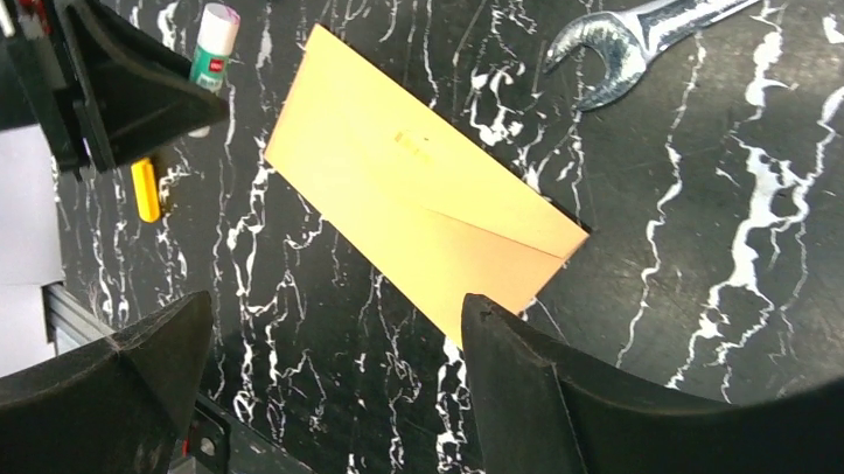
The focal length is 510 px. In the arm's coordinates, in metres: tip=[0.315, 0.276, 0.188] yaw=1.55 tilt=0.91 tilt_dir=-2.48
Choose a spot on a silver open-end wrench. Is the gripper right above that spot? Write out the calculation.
Silver open-end wrench: pixel (670, 18)
Where the gripper would land: (533, 224)
Error right in the picture ≈ 0.056 m
Error up in the picture ≈ 0.098 m
Picture right, in the arm's axes = (cos(yaw), sin(yaw)) = (cos(1.55), sin(1.55)) = (0.021, 1.000)
Picture up, in the arm's axes = (-sin(yaw), cos(yaw)) = (-1.000, 0.021)
Move = error right × picture right + error up × picture up = 0.056 × (0.021, 1.000) + 0.098 × (-1.000, 0.021) = (-0.097, 0.058) m
Target = tip + move = (0.315, 0.276) + (-0.097, 0.058) = (0.218, 0.334) m
Distance to move = √((-0.097)² + 0.058²) = 0.113 m
Lined up (within 0.02 m)? 0.113 ≥ 0.02, so no
